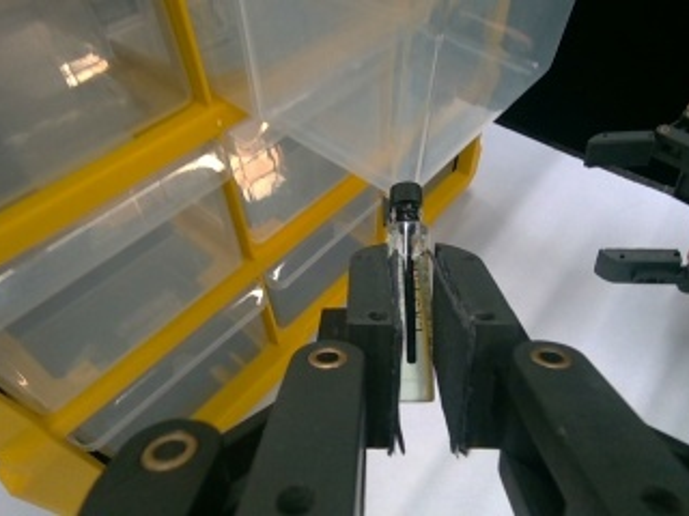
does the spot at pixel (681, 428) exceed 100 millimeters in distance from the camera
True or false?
True.

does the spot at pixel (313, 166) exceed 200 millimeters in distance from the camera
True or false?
True.

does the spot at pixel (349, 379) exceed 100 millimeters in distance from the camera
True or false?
False.

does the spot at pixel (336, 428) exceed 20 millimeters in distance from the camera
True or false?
True.

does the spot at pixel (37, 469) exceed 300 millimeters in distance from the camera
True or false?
False.

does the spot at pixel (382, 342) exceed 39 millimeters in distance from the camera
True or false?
True.

